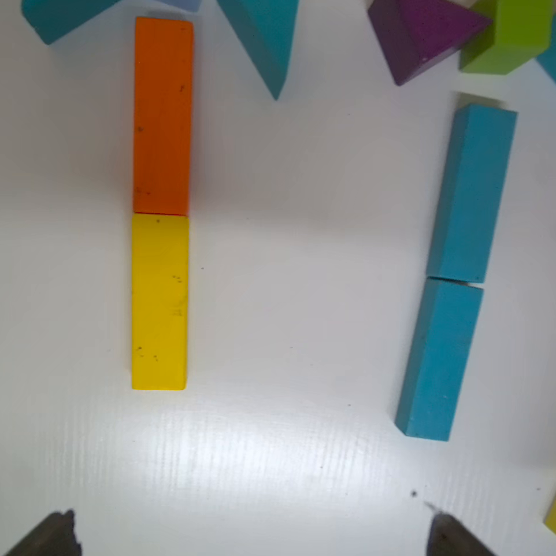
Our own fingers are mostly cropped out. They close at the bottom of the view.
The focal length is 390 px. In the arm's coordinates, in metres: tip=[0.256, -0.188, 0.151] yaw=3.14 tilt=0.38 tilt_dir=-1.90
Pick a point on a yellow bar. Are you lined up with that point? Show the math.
Yellow bar: pixel (158, 230)
Spot straight below the gripper: (222, 378)
Offset right in the picture: about -0.034 m
Offset up in the picture: about 0.080 m
Picture right, in the arm's axes = (cos(yaw), sin(yaw)) = (cos(3.14), sin(3.14)) = (-1.000, 0.002)
Picture up, in the arm's axes = (-sin(yaw), cos(yaw)) = (-0.002, -1.000)
Move = offset right * picture right + offset up * picture up = -0.034 * (-1.000, 0.002) + 0.080 * (-0.002, -1.000) = (0.034, -0.080) m
New position = tip + move = (0.256, -0.188) + (0.034, -0.080) = (0.290, -0.268) m
Distance to move = sqrt(0.034^2 + (-0.080)^2) = 0.087 m
Lined up (within 0.02 m)? 0.087 >= 0.02, so no
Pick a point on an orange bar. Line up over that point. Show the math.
Orange bar: pixel (166, 37)
Spot straight below the gripper: (222, 378)
Offset right in the picture: about -0.027 m
Offset up in the picture: about 0.169 m
Picture right, in the arm's axes = (cos(yaw), sin(yaw)) = (cos(3.14), sin(3.14)) = (-1.000, 0.002)
Picture up, in the arm's axes = (-sin(yaw), cos(yaw)) = (-0.002, -1.000)
Move = offset right * picture right + offset up * picture up = -0.027 * (-1.000, 0.002) + 0.169 * (-0.002, -1.000) = (0.027, -0.169) m
New position = tip + move = (0.256, -0.188) + (0.027, -0.169) = (0.283, -0.357) m
Distance to move = sqrt(0.027^2 + (-0.169)^2) = 0.171 m
Lined up to begin with (within 0.02 m)? 0.171 >= 0.02, so no
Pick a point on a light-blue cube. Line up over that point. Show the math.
Light-blue cube: pixel (481, 136)
Spot straight below the gripper: (222, 378)
Offset right in the picture: about 0.144 m
Offset up in the picture: about 0.129 m
Picture right, in the arm's axes = (cos(yaw), sin(yaw)) = (cos(3.14), sin(3.14)) = (-1.000, 0.002)
Picture up, in the arm's axes = (-sin(yaw), cos(yaw)) = (-0.002, -1.000)
Move = offset right * picture right + offset up * picture up = 0.144 * (-1.000, 0.002) + 0.129 * (-0.002, -1.000) = (-0.144, -0.129) m
New position = tip + move = (0.256, -0.188) + (-0.144, -0.129) = (0.112, -0.317) m
Distance to move = sqrt((-0.144)^2 + (-0.129)^2) = 0.193 m
Lined up to begin with (within 0.02 m)? 0.193 >= 0.02, so no
